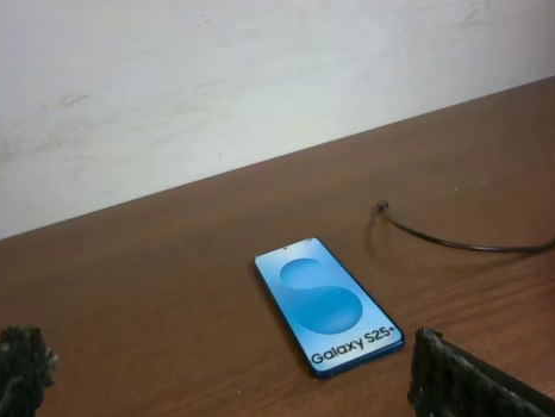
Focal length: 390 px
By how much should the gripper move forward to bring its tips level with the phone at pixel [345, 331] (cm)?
16.0 cm

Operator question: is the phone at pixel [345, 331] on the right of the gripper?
Yes

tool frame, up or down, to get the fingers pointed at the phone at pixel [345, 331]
Down

